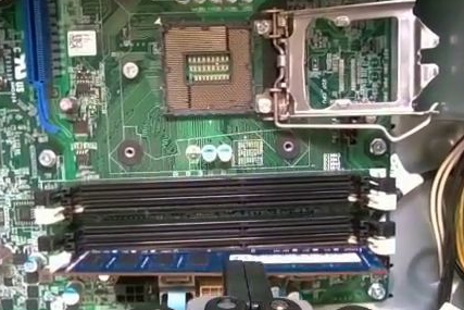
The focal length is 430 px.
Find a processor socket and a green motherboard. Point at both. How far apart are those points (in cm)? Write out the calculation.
Processor socket: pixel (207, 67), depth: about 19.8 cm
Green motherboard: pixel (136, 109), depth: about 20.0 cm
Offset in the image plane: about 3.8 cm
Depth offset = 20.0 - 19.8 = 0.2 cm
Total distance = sqrt(offset in the image plane^2 + depth offset^2) = sqrt(3.8^2 + 0.2^2) = 3.8 cm
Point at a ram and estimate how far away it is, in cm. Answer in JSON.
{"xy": [147, 260], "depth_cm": 19.1}
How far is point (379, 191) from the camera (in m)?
0.191
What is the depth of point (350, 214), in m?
0.203
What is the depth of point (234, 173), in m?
0.204
